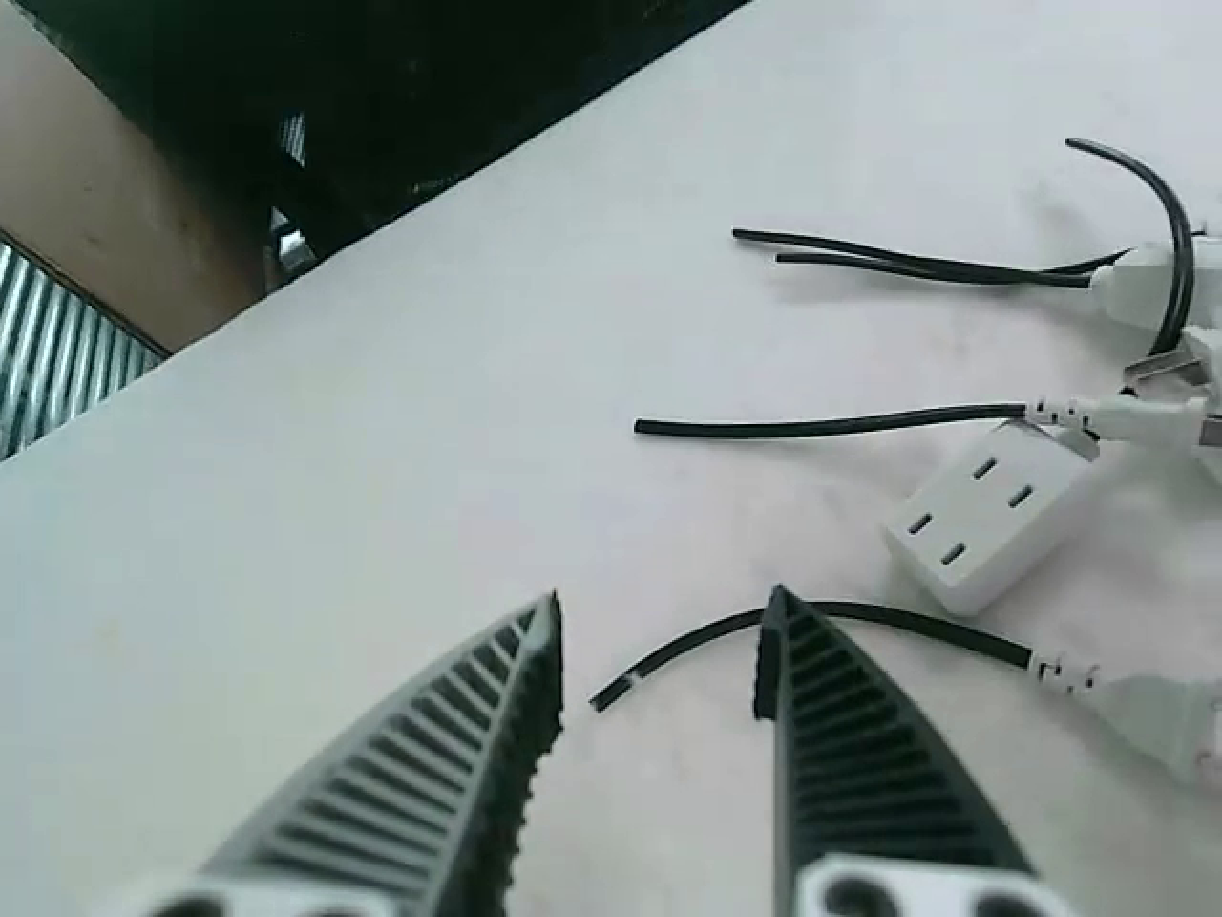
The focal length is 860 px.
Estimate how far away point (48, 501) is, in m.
0.439
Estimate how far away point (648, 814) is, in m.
0.229
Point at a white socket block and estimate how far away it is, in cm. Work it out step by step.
Position in the image: (1016, 495)
Edge pixels: (918, 578), (1068, 448)
Size in pixels = √((1068 - 918)² + (578 - 448)²) = 198 px
Physical size ≈ 4.8 cm
Distance = focal length × physical size / size in pixels = 860 × 4.8 / 198 = 20.8 cm
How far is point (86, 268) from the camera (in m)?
0.957
